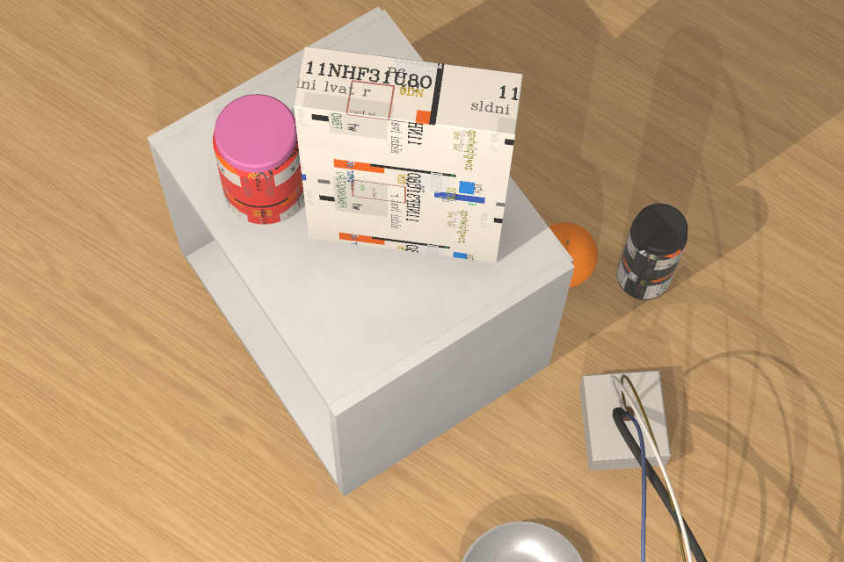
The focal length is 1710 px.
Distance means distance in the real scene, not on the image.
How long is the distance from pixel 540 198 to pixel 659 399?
0.301 metres

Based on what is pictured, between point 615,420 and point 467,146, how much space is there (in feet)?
1.637

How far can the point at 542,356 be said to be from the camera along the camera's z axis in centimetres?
194.2

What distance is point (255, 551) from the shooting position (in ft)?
6.268

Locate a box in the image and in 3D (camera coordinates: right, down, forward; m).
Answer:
(405, 152), at (-0.014, -0.114, 1.505)

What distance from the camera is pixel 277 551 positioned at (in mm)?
1911

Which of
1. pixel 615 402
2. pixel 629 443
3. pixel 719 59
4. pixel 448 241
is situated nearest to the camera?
pixel 448 241

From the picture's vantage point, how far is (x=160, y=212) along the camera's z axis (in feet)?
6.766

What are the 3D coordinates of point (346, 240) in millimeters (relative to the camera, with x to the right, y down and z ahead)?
(-75, -41, 1709)

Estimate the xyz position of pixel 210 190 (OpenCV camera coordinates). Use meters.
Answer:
(-0.215, -0.093, 1.737)

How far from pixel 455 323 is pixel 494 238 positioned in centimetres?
9.7

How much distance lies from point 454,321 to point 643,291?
1.271 feet

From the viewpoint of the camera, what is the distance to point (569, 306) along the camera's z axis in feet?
6.645

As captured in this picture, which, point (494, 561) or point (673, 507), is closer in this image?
point (673, 507)

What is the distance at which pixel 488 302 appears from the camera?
169.6 centimetres

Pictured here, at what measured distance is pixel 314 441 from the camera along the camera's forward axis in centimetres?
194.6

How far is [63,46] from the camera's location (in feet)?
7.034

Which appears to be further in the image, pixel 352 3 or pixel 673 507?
pixel 352 3
